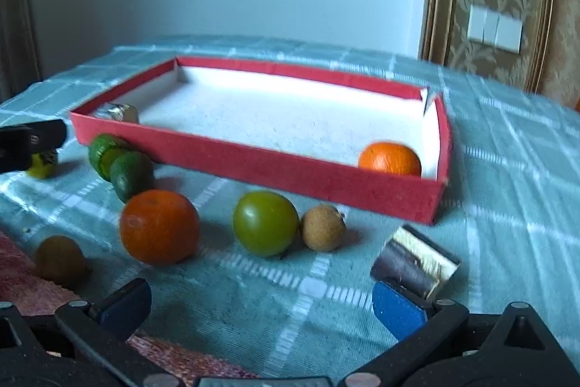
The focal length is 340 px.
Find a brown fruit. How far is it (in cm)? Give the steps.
Position in the image: (323, 227)
Endpoints: (323, 204), (323, 252)
Size in pixels = 252 − 204 = 48 px
Real size ≈ 2.6 cm
Distance from the camera = focal length × real size ÷ size in pixels = 340 × 2.6 ÷ 48 = 18.4 cm
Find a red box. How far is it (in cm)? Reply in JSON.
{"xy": [298, 171], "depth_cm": 21.8}
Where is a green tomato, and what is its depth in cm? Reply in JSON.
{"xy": [264, 222], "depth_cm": 17.1}
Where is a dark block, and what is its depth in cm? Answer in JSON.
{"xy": [415, 266], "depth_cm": 14.1}
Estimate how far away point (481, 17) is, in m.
0.656
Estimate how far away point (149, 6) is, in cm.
84.6
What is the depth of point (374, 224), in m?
0.208
